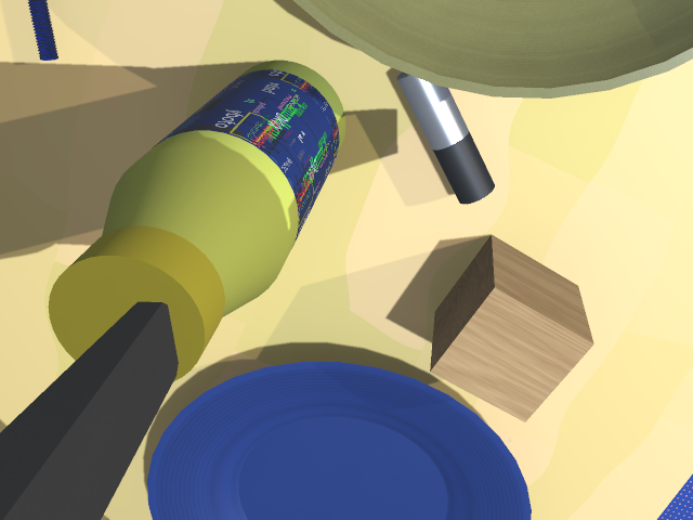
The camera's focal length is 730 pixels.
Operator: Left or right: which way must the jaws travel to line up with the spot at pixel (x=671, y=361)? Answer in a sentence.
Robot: I'd say right.
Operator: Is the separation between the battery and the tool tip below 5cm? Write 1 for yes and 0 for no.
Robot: 0
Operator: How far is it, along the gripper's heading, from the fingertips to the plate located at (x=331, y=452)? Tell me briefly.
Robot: About 14.0cm along the axis.
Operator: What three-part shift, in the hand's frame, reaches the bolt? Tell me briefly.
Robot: About 13.8cm left, 2.3cm up and 14.3cm forward.
